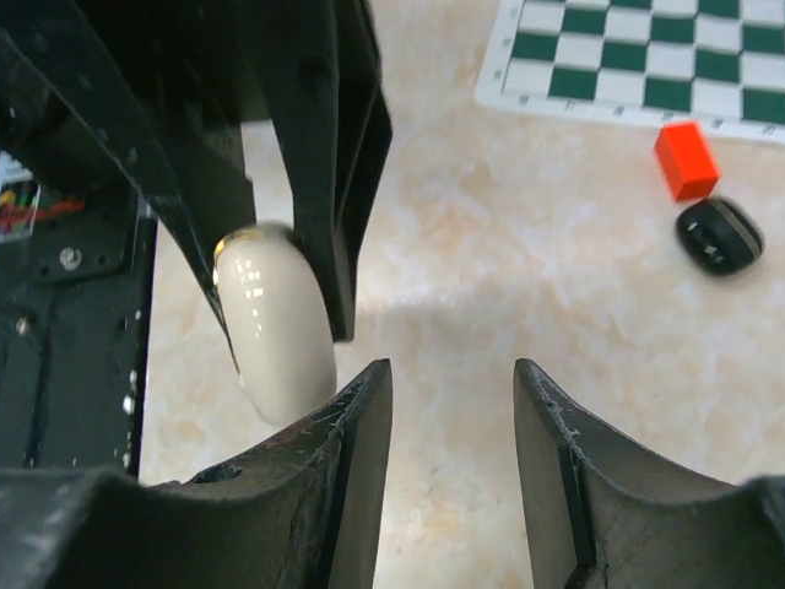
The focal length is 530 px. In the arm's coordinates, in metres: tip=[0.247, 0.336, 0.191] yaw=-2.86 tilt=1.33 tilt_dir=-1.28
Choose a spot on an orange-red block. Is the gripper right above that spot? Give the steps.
Orange-red block: at (689, 171)
Spot straight below the gripper: (467, 470)
Offset right in the picture ≈ 0.151 m
Offset up in the picture ≈ 0.186 m
Picture right, in the arm's axes = (cos(yaw), sin(yaw)) = (cos(-2.86), sin(-2.86)) = (-0.961, -0.278)
Picture up, in the arm's axes = (-sin(yaw), cos(yaw)) = (0.278, -0.961)
Move = offset right × picture right + offset up × picture up = 0.151 × (-0.961, -0.278) + 0.186 × (0.278, -0.961) = (-0.093, -0.221) m
New position = tip + move = (0.247, 0.336) + (-0.093, -0.221) = (0.154, 0.115) m
Length of the move = √((-0.093)² + (-0.221)²) = 0.240 m
Lined up (within 0.02 m)? 0.240 ≥ 0.02, so no
